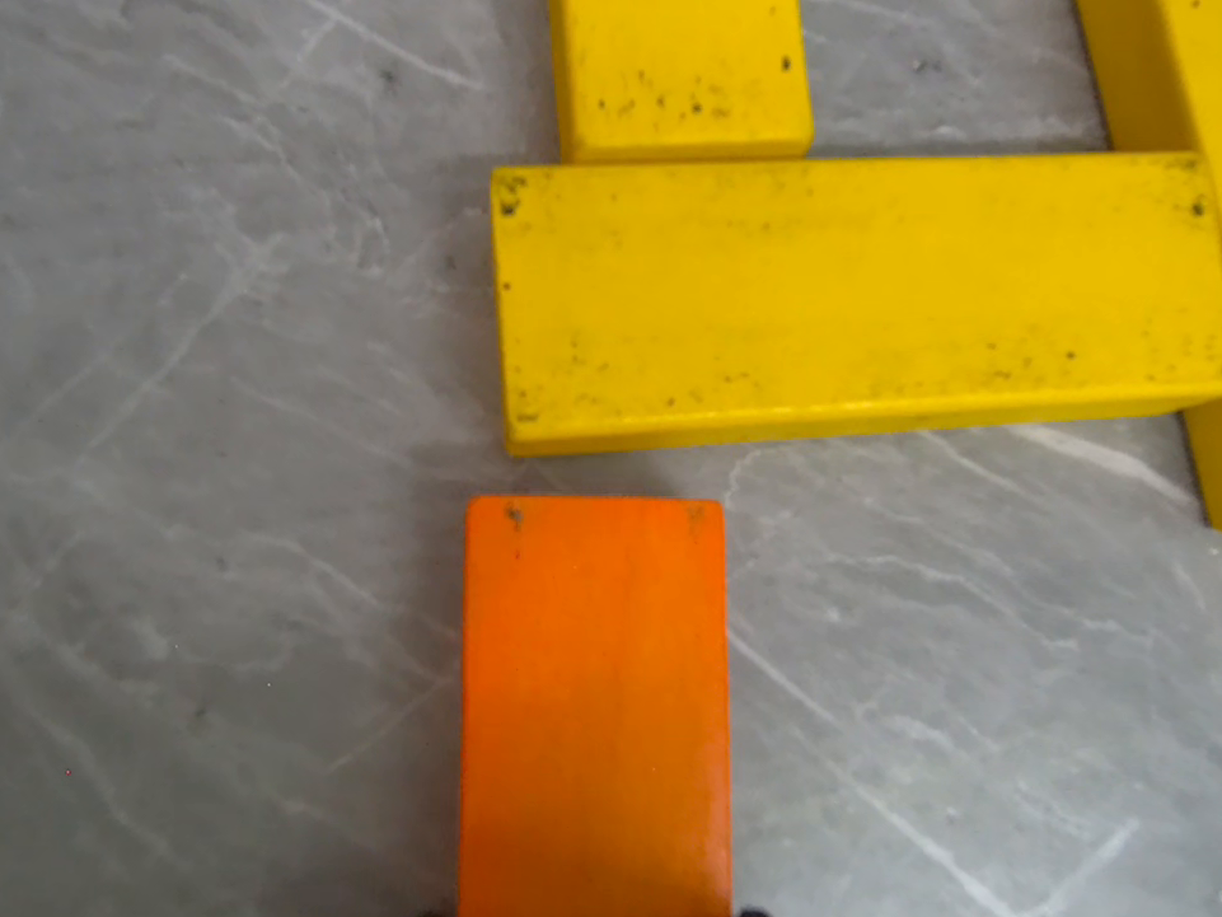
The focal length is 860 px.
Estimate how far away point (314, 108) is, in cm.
11.1
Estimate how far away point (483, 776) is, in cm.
9.2
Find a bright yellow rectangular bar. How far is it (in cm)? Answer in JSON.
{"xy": [754, 300], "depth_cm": 9.9}
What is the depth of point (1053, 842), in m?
0.110
